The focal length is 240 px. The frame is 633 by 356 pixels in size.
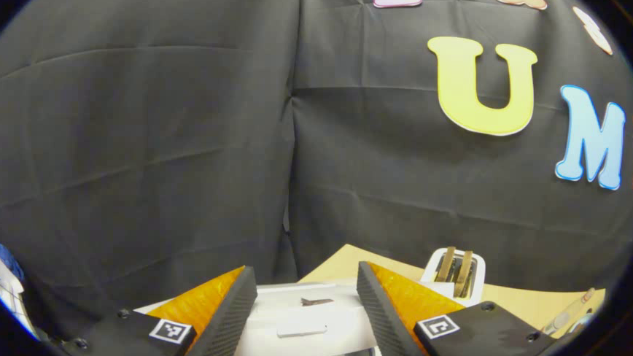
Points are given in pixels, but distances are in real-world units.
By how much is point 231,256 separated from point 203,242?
0.125 meters

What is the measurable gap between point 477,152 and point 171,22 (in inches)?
35.83

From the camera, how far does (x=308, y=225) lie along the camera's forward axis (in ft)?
3.054

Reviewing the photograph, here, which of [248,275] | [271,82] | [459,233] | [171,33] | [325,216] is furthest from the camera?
[325,216]

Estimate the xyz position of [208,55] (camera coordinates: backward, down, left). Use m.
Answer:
(-0.509, -0.386, 0.296)

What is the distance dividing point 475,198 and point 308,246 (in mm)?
698

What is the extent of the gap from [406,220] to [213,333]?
2.284 feet

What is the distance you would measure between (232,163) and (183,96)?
0.263 metres

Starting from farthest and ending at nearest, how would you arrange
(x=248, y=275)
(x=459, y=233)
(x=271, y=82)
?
(x=271, y=82) > (x=459, y=233) > (x=248, y=275)

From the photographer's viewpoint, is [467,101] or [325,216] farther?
[325,216]

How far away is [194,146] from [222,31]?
15.63 inches

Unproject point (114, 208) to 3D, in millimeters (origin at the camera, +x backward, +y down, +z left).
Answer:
(-423, 96, 510)

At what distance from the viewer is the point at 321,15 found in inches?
24.98

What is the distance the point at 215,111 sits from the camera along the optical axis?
1.892 feet

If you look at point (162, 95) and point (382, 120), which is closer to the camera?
point (162, 95)

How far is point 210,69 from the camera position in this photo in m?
0.529

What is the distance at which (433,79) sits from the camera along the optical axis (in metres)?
0.524

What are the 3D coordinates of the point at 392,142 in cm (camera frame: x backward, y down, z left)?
(-64.5, -11.5, -22.3)

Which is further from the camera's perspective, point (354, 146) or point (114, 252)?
point (354, 146)

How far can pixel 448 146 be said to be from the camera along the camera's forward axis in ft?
1.810

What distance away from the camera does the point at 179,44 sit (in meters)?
0.438

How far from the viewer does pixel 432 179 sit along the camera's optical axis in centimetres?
60.1

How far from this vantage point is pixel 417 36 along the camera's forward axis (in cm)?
50.3
